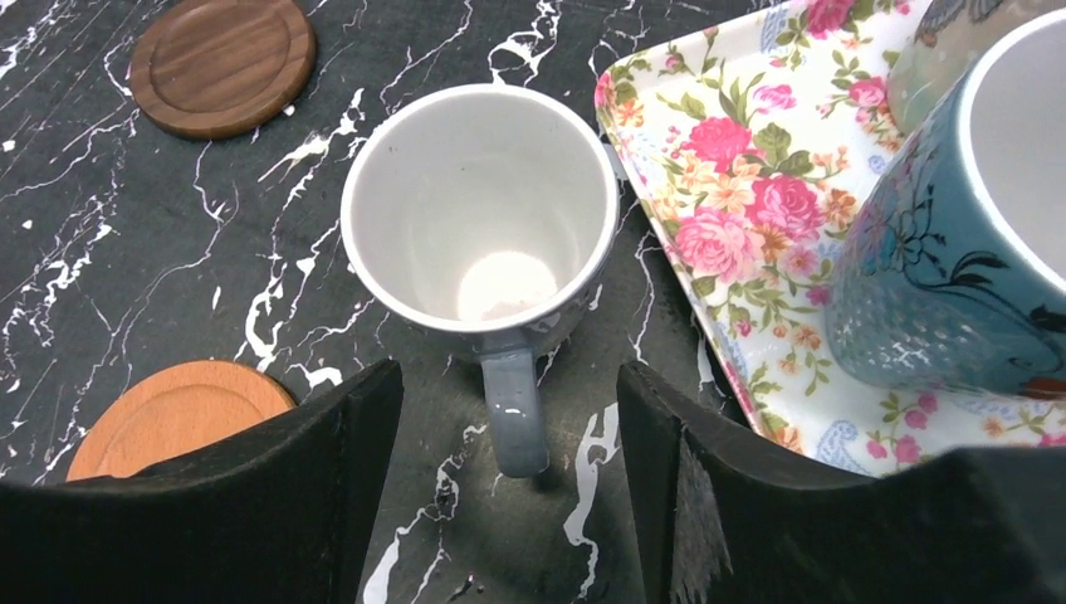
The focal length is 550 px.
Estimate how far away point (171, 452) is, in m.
0.200
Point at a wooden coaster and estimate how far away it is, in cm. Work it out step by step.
Pixel: (224, 55)
Edges: (131, 69), (311, 69)
Apparent size = 311 − 131 = 180 px
True size ≈ 8.9 cm
Distance from the camera = focal length × true size / apparent size = 550 × 8.9 / 180 = 27.2 cm
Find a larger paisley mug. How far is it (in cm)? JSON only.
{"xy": [479, 201], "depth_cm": 18.1}
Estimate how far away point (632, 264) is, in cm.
22.1
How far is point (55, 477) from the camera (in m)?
0.205
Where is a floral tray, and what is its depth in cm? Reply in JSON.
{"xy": [742, 110], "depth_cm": 23.8}
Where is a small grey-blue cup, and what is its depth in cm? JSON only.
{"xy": [945, 313], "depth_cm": 12.4}
